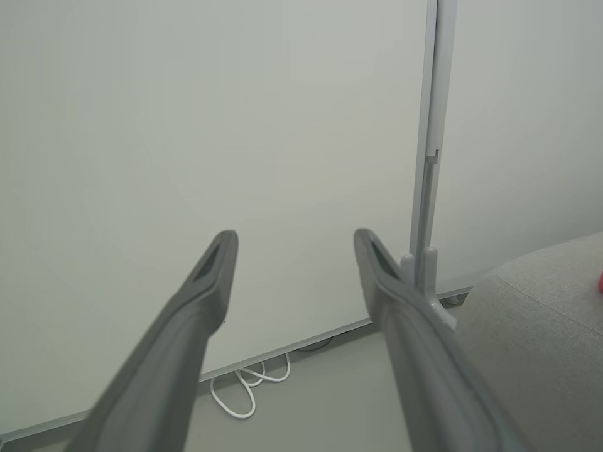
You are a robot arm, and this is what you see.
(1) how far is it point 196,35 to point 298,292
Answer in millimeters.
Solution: approx 533 mm
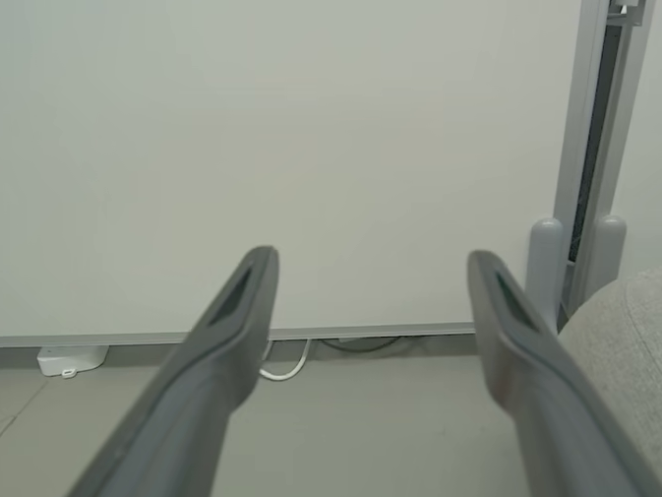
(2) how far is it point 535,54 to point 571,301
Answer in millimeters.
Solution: approx 342 mm
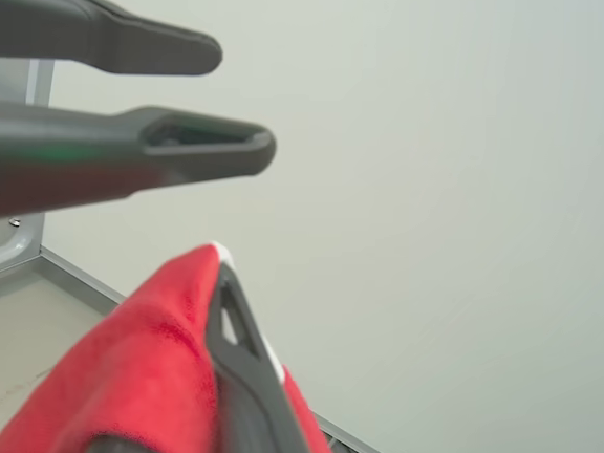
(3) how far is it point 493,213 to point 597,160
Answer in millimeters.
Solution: approx 105 mm
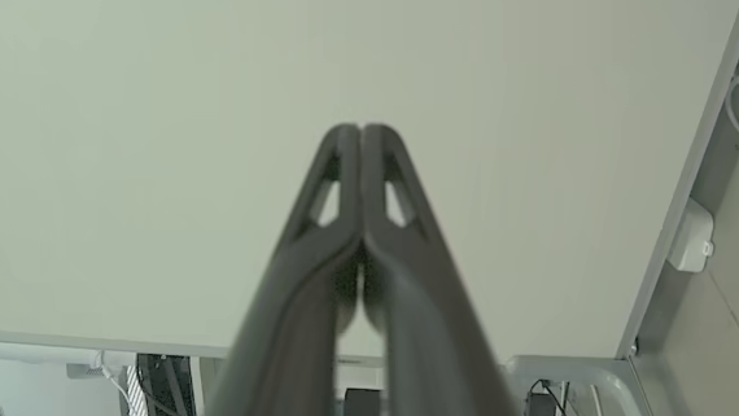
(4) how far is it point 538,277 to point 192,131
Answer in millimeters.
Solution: approx 524 mm
